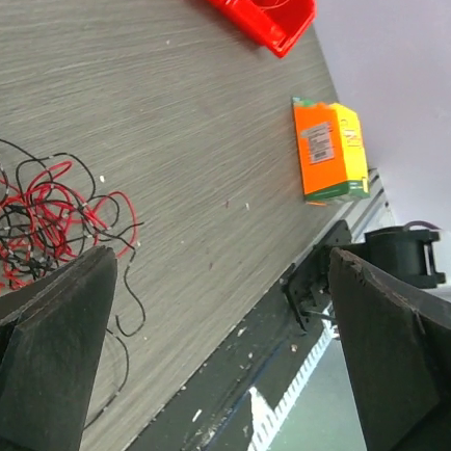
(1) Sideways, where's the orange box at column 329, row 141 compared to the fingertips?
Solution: Close to 13.7 cm right.
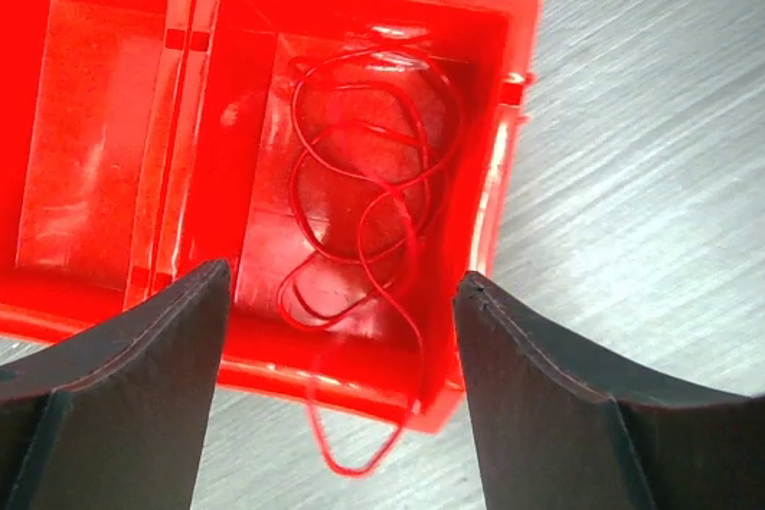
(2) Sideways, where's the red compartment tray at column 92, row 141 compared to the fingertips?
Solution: Close to 12.9 cm left.
